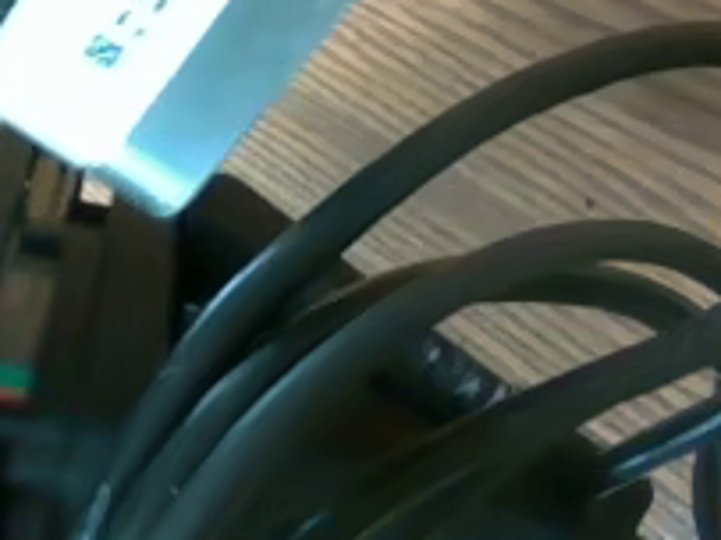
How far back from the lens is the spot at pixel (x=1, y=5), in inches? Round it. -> 4 in
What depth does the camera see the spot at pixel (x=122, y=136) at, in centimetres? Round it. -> 10 cm
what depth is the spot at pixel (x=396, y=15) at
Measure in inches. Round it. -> 12 in
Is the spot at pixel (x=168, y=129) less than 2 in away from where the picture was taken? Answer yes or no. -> no
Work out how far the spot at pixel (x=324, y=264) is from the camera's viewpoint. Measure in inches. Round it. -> 4 in
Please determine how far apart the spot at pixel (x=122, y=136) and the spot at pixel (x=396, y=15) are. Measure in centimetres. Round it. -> 22 cm
